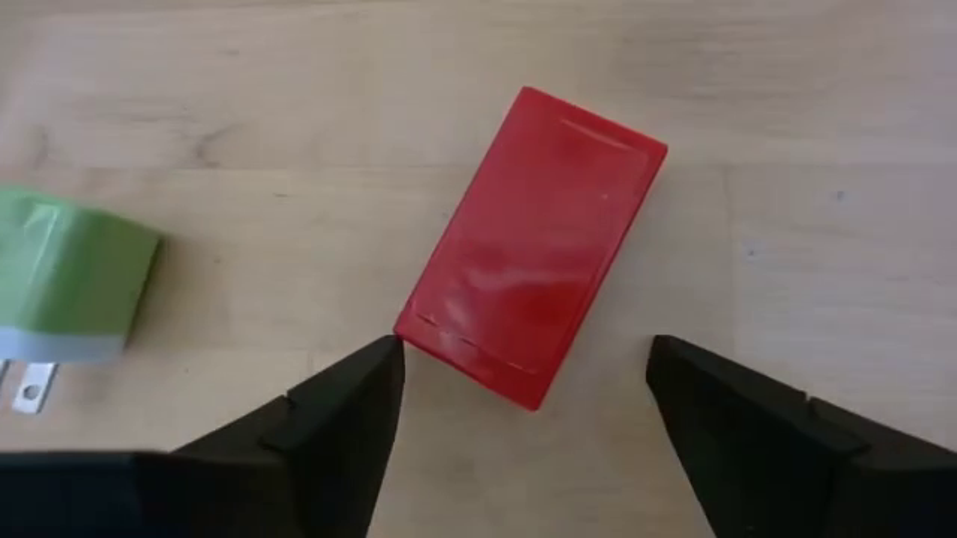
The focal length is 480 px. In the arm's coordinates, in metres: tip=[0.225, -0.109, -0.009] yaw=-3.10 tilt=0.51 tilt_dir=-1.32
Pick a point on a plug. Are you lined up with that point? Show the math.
Plug: at (68, 287)
Where the gripper would land: (526, 355)
Error right in the image ≈ -0.095 m
Error up in the image ≈ 0.014 m
Image right, in the arm's axes = (cos(yaw), sin(yaw)) = (cos(-3.10), sin(-3.10)) = (-0.999, -0.042)
Image up, in the arm's axes = (-sin(yaw), cos(yaw)) = (0.042, -0.999)
Move = error right * image right + error up * image up = -0.095 * (-0.999, -0.042) + 0.014 * (0.042, -0.999) = (0.095, -0.010) m
Target = tip + move = (0.225, -0.109) + (0.095, -0.010) = (0.320, -0.119) m
Distance to move = sqrt(0.095^2 + (-0.010)^2) = 0.096 m
Lined up (within 0.02 m)? 0.096 >= 0.02, so no
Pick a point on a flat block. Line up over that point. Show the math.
Flat block: at (533, 244)
Where the gripper would land: (526, 355)
Error right in the image ≈ 0.003 m
Error up in the image ≈ 0.021 m
Image right, in the arm's axes = (cos(yaw), sin(yaw)) = (cos(-3.10), sin(-3.10)) = (-0.999, -0.042)
Image up, in the arm's axes = (-sin(yaw), cos(yaw)) = (0.042, -0.999)
Move = error right * image right + error up * image up = 0.003 * (-0.999, -0.042) + 0.021 * (0.042, -0.999) = (-0.002, -0.021) m
Target = tip + move = (0.225, -0.109) + (-0.002, -0.021) = (0.223, -0.130) m
Distance to move = sqrt((-0.002)^2 + (-0.021)^2) = 0.021 m
Lined up before moving (within 0.02 m)? 0.021 >= 0.02, so no
